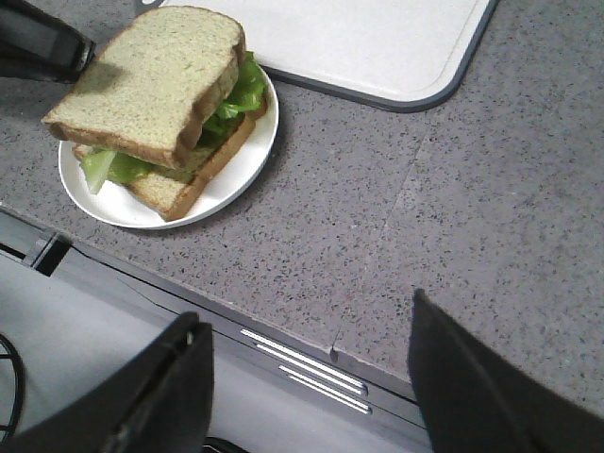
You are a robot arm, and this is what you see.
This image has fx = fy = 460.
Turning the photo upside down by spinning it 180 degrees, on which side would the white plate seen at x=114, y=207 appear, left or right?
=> right
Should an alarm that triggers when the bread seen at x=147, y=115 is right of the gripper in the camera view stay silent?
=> yes
